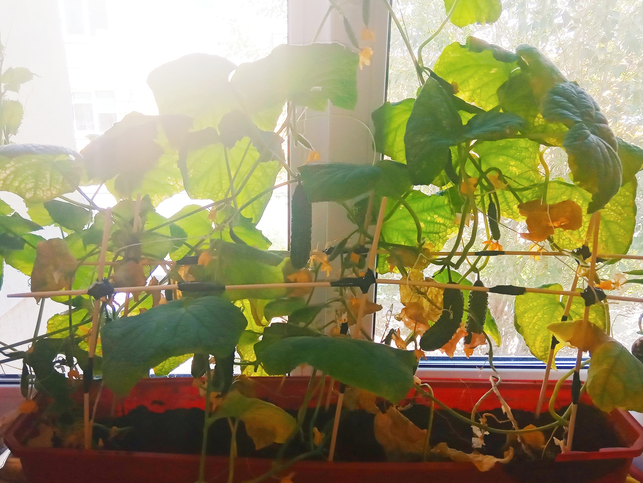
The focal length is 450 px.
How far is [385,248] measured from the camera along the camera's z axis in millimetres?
637

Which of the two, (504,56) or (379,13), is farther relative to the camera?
(379,13)

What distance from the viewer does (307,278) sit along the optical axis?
60 centimetres

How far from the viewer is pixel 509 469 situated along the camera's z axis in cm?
56

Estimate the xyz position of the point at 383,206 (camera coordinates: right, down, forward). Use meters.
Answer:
(0.08, -0.04, 0.56)

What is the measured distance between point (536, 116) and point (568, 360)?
69 cm

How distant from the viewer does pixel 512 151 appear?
66 centimetres

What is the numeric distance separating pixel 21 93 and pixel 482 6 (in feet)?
3.01

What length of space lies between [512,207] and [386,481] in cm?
43

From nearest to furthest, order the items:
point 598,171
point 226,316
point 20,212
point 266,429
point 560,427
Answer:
point 598,171, point 226,316, point 266,429, point 560,427, point 20,212

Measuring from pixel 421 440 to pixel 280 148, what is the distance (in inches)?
17.2

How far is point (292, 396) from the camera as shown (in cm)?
73

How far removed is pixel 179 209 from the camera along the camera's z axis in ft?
2.66

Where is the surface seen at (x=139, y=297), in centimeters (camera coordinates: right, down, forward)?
(-29, 9, 71)

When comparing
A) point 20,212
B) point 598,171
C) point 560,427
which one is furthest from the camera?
point 20,212

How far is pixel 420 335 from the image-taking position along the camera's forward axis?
0.68 metres

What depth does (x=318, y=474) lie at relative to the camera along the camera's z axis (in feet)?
1.83

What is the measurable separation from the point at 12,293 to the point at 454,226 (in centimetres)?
101

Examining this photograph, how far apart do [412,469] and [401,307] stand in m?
0.54

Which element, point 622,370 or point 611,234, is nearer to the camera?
point 622,370

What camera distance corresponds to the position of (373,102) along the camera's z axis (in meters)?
0.81

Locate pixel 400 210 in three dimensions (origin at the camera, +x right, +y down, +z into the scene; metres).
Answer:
(0.12, -0.05, 0.71)

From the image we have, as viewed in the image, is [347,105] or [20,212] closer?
[347,105]
